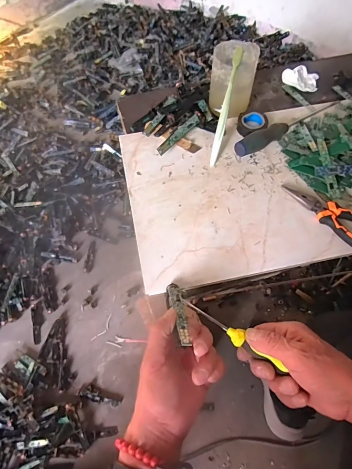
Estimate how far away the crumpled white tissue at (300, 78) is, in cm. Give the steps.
Opposite edges: (281, 73), (317, 89)
True size across the view ≈ 8.0 cm
Size in pixels = √((317 − 281)² + (89 − 73)²) = 39 px
Focal length ≈ 300 px
Distance from the camera = focal length × true size / size in pixels = 300 × 8.0 / 39 = 61.5 cm
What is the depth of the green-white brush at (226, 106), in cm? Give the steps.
Opposite edges: (240, 46), (211, 166)
True size across the view ≈ 20.3 cm
Size in pixels = √((240 − 211)² + (166 − 46)²) = 123 px
Distance from the camera = focal length × true size / size in pixels = 300 × 20.3 / 123 = 49.5 cm
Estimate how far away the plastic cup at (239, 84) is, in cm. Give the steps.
Opposite edges: (243, 41), (229, 118)
True size across the view ≈ 13.8 cm
Size in pixels = √((243 − 229)² + (118 − 41)²) = 78 px
Distance from the camera = focal length × true size / size in pixels = 300 × 13.8 / 78 = 53.1 cm
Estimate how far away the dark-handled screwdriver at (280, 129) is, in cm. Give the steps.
Opposite edges: (235, 152), (337, 102)
True size across the view ≈ 20.3 cm
Size in pixels = √((337 − 235)² + (152 − 102)²) = 114 px
Distance from the camera = focal length × true size / size in pixels = 300 × 20.3 / 114 = 53.4 cm
